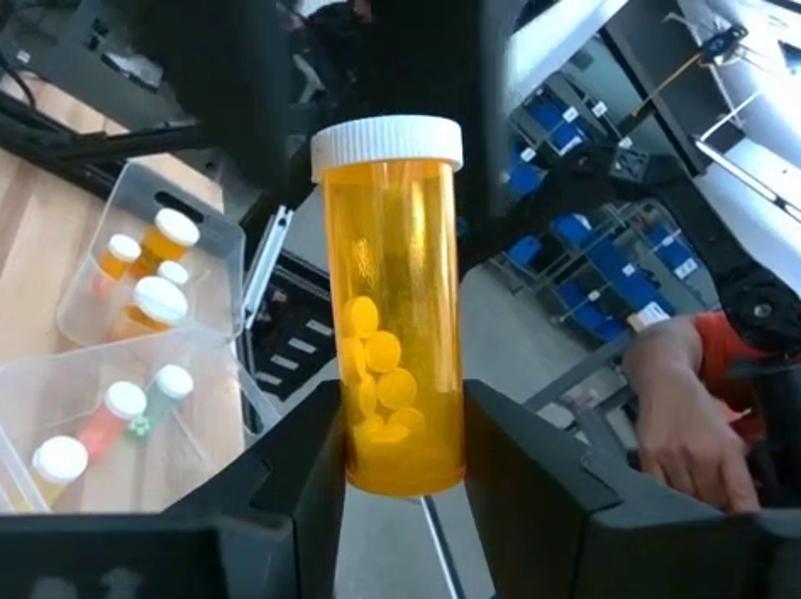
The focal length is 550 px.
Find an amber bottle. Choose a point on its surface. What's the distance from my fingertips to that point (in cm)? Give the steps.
Where the fingertips would meet: at (400, 406), depth ≈ 11.0 cm
Amber bottle: at (392, 305), depth ≈ 9.7 cm
Forward = object depth - fingertip depth = 9.7 - 11.0 = -1.3 cm
Right of the fingertips ≈ -0.3 cm
Down from the fingertips ≈ -2.0 cm
Distance = √(forward² + right² + down²) = √((-1.3)² + (-0.3)² + (-2.0)²) = 2.4 cm
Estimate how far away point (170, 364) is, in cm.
43.1
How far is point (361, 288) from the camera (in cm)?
9.8
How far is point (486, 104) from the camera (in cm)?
12.6
